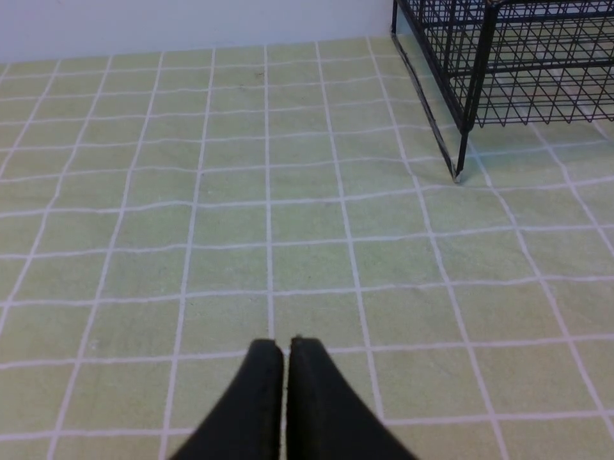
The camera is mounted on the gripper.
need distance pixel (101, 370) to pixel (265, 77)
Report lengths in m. Somewhere around 0.348 meters.
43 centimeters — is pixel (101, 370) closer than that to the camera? Yes.
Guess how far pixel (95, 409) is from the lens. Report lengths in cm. Estimated at 28.6 centimeters.
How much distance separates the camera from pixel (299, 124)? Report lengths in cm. Close to 49.2 centimeters.
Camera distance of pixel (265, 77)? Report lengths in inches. Pixel (265, 77) sits about 22.1 inches away.
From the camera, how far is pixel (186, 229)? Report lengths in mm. It's 391 millimeters away.
